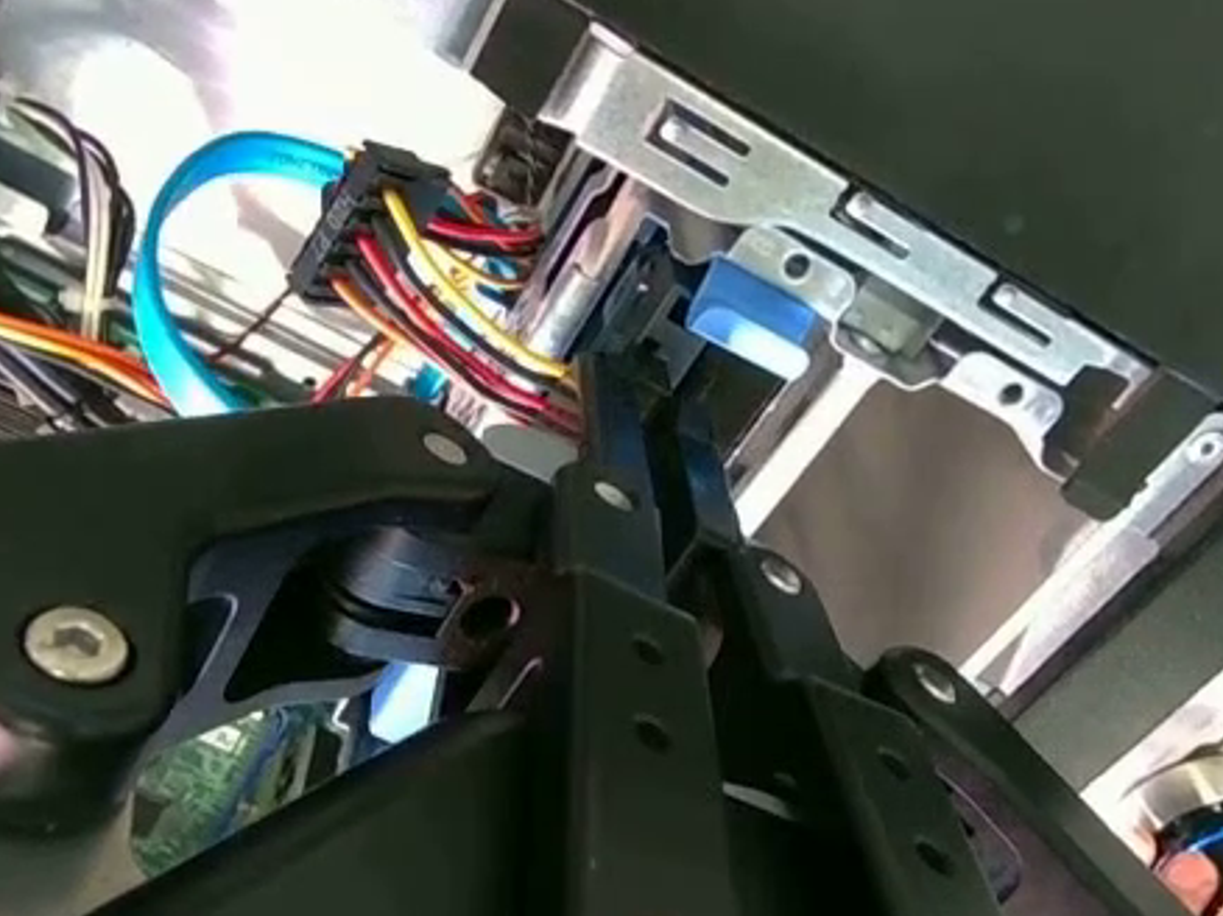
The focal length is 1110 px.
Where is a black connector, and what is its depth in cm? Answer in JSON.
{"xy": [378, 171], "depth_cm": 14.9}
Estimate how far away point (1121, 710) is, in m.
0.160
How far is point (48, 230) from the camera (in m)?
0.300
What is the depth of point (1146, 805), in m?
0.403
